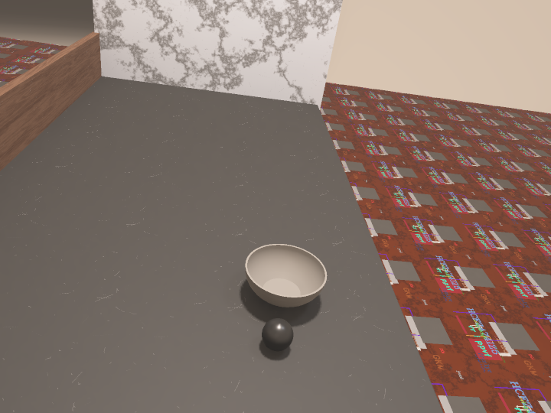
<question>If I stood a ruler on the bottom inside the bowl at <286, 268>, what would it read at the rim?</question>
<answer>About 4 cm.</answer>
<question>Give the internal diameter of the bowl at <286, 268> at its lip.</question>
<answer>About 11 cm.</answer>
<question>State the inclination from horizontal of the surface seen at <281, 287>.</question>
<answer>About 0°.</answer>
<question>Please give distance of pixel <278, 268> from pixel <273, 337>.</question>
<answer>About 15 cm.</answer>
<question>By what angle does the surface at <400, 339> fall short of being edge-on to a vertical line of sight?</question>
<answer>About 90°.</answer>
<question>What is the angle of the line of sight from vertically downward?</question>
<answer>About 59°.</answer>
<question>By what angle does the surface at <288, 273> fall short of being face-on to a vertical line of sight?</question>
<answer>About 40°.</answer>
